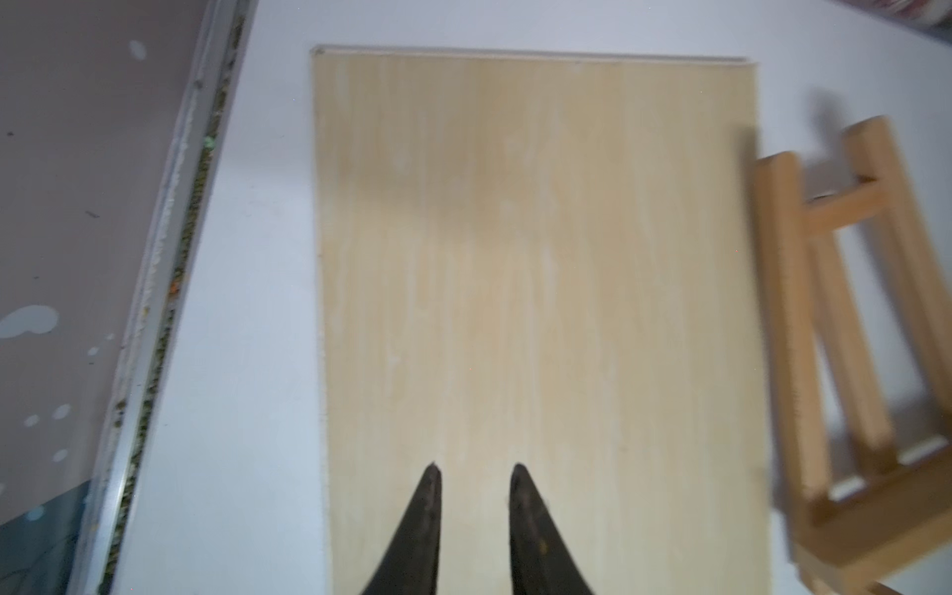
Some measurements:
The wooden easel lies to the gripper's right.
The board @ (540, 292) sits 0.15 m from the gripper's fingertips.
Projected onto the approach axis, the distance from the fingertips to the wooden easel comes to 0.06 m.
